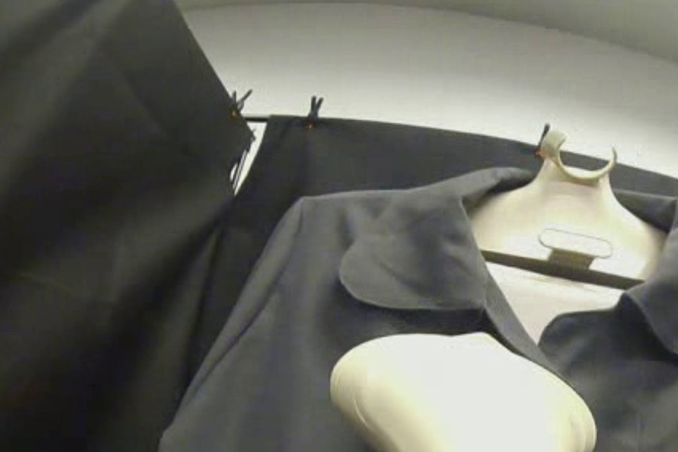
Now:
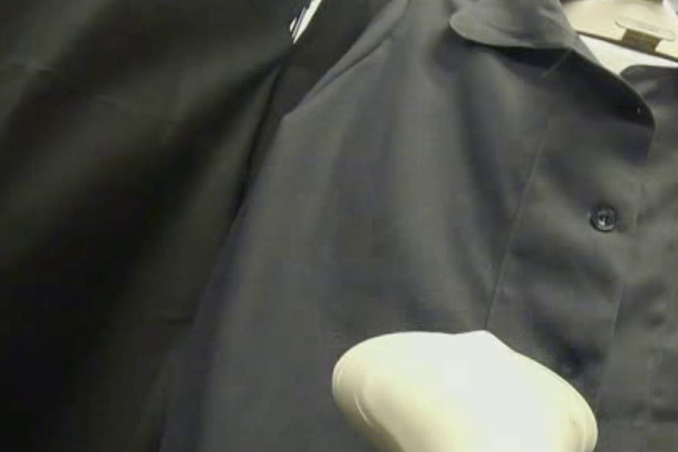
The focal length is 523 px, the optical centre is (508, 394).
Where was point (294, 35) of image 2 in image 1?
[235, 186]
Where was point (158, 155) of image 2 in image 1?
[97, 338]
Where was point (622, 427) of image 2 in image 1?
out of view
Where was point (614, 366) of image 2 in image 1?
out of view
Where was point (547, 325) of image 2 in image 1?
out of view
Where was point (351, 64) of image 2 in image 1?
[231, 345]
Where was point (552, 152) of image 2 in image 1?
out of view
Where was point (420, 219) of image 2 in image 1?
out of view
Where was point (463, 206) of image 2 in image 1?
out of view
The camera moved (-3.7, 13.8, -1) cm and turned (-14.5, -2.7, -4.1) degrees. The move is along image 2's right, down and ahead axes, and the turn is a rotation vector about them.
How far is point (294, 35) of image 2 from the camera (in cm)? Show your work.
In image 1: (235, 186)
Lens distortion: too large to triangulate
Depth ≈ 86.6 cm
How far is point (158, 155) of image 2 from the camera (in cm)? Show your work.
In image 1: (97, 338)
Lens distortion: too large to triangulate
Depth ≈ 61.5 cm
